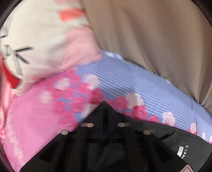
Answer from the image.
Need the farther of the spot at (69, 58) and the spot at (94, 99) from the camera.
The spot at (69, 58) is more distant.

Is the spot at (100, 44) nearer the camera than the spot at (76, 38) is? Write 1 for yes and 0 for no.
0

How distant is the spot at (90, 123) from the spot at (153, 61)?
My estimate is 202 mm.

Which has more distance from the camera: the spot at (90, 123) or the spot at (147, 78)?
The spot at (147, 78) lies farther out.

